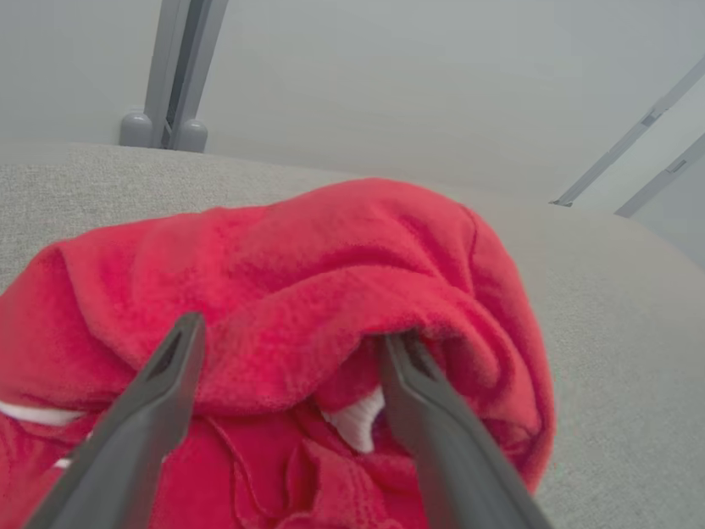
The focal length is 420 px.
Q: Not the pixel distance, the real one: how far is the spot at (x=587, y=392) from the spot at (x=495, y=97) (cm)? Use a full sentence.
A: The Euclidean distance from the spot at (x=587, y=392) to the spot at (x=495, y=97) measures 63 centimeters.
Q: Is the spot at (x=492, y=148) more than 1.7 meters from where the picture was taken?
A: no
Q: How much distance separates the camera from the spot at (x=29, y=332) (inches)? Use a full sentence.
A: The estimated depth of the spot at (x=29, y=332) from the camera is 4 inches.
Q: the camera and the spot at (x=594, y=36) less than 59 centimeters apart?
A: no
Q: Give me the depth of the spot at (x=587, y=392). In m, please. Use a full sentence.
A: Measured from the camera, the spot at (x=587, y=392) is 0.28 meters away.
